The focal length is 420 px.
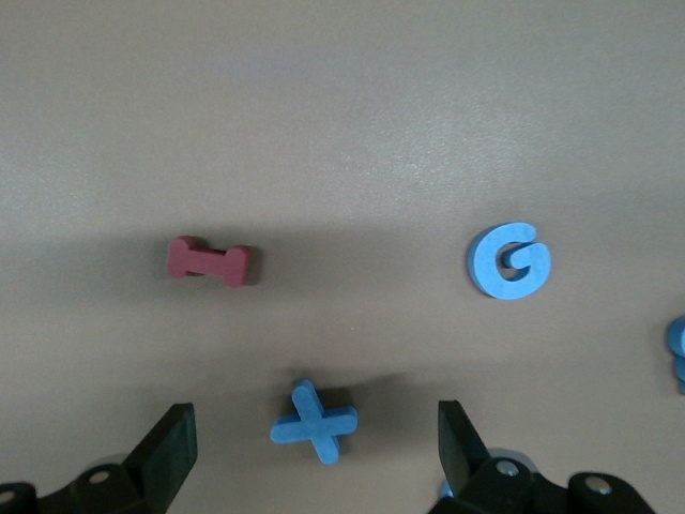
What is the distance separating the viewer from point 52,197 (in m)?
0.172

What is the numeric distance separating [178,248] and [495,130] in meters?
0.139

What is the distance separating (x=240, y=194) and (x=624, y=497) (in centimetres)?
15.6

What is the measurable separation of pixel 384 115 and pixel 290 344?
0.344 feet

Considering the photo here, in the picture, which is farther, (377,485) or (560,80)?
(377,485)

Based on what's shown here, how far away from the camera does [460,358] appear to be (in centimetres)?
18.2

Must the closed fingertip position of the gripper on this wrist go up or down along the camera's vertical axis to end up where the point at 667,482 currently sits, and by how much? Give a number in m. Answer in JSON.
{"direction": "down", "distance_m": 0.043}

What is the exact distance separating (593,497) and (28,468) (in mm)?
225

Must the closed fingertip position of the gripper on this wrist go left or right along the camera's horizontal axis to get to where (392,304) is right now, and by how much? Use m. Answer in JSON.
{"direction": "right", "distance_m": 0.031}

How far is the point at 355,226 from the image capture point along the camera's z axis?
0.574 ft

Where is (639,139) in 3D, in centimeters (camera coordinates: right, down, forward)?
(12.3, -5.0, 17.1)

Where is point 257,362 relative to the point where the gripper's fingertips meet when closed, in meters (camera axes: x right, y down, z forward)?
(-0.028, -0.014, 0.018)

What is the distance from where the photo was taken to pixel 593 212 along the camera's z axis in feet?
0.573

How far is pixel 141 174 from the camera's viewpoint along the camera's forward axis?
0.172 m

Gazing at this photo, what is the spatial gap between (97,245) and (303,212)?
0.291 feet

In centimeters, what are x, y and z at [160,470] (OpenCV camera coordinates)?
(-5.4, 6.2, 11.9)

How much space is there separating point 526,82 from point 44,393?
24.7 cm

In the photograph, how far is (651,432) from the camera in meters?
0.187

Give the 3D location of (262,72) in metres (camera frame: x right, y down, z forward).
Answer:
(-0.033, -0.076, 0.167)

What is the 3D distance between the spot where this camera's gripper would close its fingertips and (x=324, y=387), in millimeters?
20

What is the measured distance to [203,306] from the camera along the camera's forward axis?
0.179 metres

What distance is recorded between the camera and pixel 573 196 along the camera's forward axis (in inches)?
6.85

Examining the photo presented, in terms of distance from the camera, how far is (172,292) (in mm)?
178
